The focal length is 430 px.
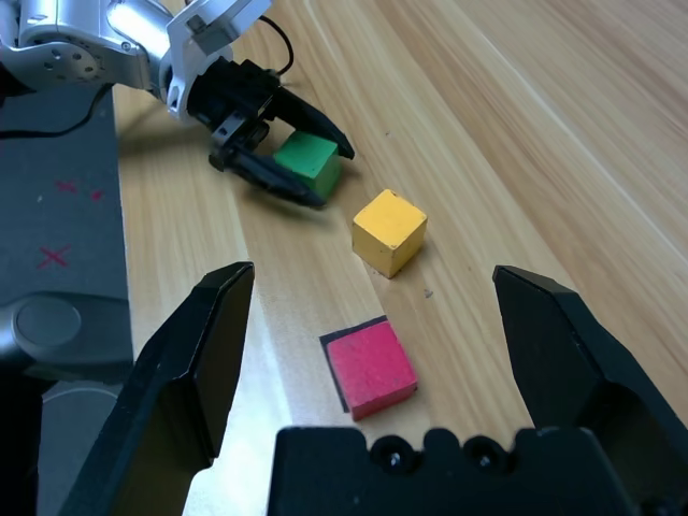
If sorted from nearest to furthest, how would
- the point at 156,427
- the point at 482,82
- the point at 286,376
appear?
1. the point at 156,427
2. the point at 286,376
3. the point at 482,82

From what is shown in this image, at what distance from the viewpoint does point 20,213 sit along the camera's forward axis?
1.38 metres

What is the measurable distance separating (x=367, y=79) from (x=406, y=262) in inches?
8.89

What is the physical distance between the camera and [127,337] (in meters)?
0.46

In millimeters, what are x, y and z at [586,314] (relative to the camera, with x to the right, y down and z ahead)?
(56, 13, 95)

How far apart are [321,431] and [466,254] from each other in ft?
0.93

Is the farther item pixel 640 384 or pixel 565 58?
pixel 565 58

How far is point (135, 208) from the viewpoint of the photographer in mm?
354

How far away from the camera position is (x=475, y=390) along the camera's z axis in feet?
0.88

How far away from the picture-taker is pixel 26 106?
5.485 ft

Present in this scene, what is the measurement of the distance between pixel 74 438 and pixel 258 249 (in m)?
1.03

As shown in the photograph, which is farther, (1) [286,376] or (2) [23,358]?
(2) [23,358]

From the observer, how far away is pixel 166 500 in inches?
2.96

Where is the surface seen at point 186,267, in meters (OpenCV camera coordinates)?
(-0.115, 0.008, 0.323)

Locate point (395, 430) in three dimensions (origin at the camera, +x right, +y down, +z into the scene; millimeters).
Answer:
(35, 106, 258)

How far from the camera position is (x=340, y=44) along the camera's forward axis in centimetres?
47.3

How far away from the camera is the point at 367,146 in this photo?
39.3 cm

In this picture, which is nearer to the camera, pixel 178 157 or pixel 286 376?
pixel 286 376

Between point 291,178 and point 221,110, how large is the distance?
0.231 feet

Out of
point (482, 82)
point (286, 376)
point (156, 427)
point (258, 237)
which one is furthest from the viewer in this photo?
point (482, 82)

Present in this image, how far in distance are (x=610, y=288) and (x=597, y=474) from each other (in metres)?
0.30

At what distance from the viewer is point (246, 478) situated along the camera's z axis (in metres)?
0.24

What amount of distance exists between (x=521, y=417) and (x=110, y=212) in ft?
4.67
